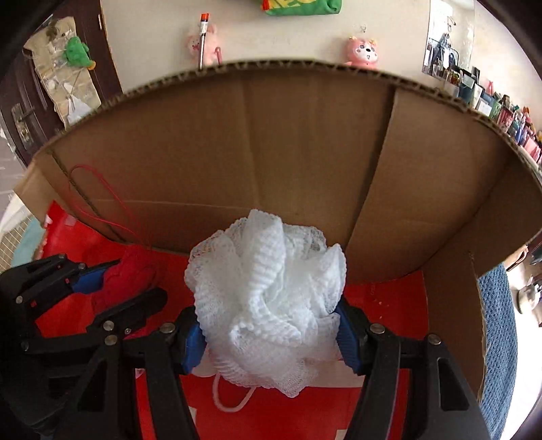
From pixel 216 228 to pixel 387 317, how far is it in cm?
13.8

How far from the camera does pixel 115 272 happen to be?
11.5 cm

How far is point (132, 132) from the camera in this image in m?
0.070

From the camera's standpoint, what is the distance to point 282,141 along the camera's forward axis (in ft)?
0.227

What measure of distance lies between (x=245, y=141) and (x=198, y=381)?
150 mm

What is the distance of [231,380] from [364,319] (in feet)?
0.256

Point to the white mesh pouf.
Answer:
(268, 288)

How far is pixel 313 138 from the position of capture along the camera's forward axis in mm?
66

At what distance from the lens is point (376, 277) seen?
0.141 metres

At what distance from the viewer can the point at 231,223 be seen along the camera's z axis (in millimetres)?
117

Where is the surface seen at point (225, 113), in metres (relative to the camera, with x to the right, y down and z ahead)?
(-0.016, -0.042, 0.063)

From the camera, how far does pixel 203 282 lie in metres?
0.090

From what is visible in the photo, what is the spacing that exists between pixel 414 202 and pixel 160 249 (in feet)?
0.630

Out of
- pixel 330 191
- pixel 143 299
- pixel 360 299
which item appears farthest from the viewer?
pixel 360 299

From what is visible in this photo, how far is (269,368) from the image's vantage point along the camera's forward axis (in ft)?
0.271

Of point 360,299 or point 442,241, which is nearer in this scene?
point 442,241

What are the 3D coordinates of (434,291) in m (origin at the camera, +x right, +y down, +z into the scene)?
(0.108, 0.038, 0.102)

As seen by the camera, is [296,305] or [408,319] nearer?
[296,305]

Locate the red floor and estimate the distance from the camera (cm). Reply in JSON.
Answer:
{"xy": [390, 305], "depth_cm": 13.4}
